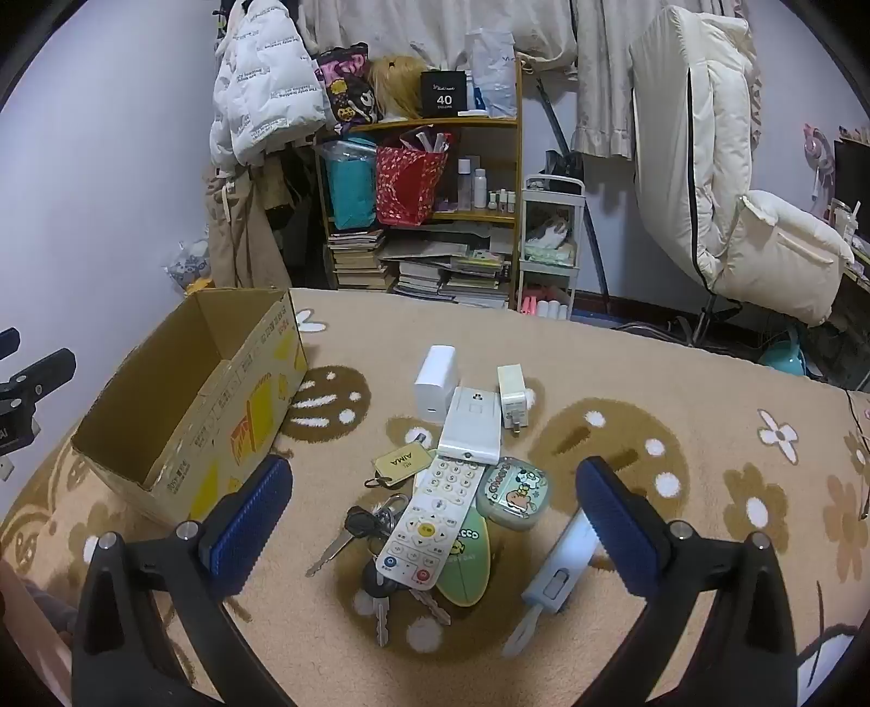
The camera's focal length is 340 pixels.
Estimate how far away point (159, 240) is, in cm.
91.4
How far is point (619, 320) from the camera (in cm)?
126.0
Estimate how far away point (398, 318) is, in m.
0.482
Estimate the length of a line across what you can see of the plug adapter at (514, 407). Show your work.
Physical span ≈ 6.7 cm
Edge pixels: (509, 364), (518, 433)
Apparent span = sqrt((518 - 509)^2 + (433 - 364)^2) = 70 px
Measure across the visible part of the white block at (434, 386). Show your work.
Physical span ≈ 7.7 cm
Edge pixels: (423, 419), (448, 346)
Apparent span = sqrt((448 - 423)^2 + (419 - 346)^2) = 77 px
